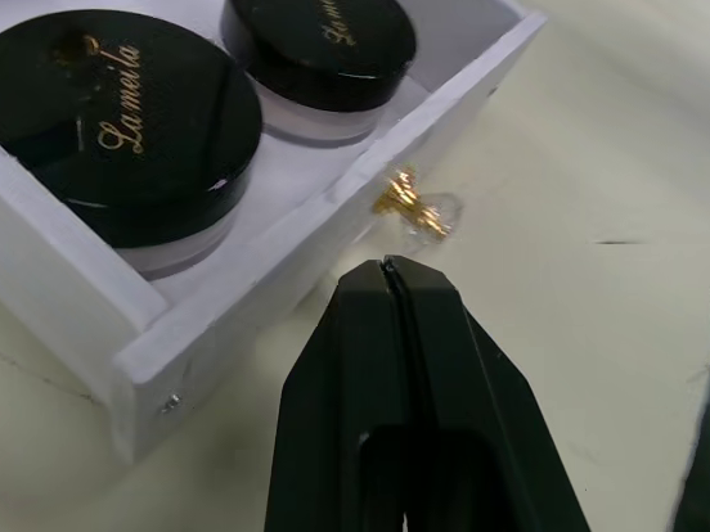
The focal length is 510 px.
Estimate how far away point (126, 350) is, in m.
0.06
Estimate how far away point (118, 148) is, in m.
0.09
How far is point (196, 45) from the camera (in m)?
0.11
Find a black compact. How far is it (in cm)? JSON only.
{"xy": [134, 120], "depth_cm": 9.4}
